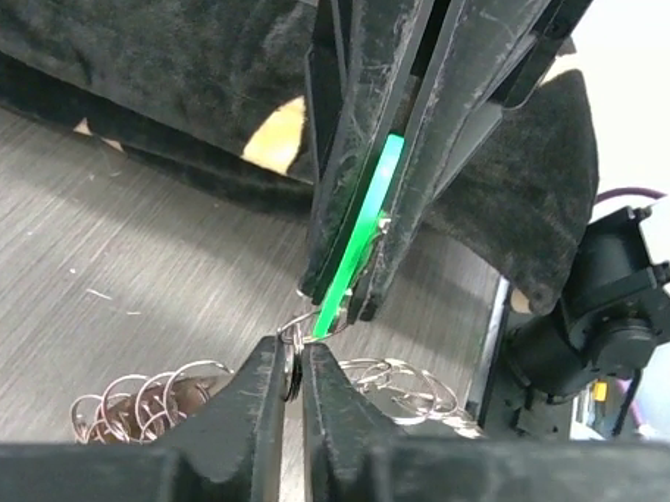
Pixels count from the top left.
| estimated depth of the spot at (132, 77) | 35.4 cm |
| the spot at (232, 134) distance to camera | 36.9 cm |
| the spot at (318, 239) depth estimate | 11.3 cm |
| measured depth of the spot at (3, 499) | 3.1 cm |
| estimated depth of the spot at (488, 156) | 35.1 cm |
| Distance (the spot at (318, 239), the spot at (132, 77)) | 29.0 cm |
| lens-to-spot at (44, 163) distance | 42.4 cm |
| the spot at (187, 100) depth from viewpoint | 35.8 cm |
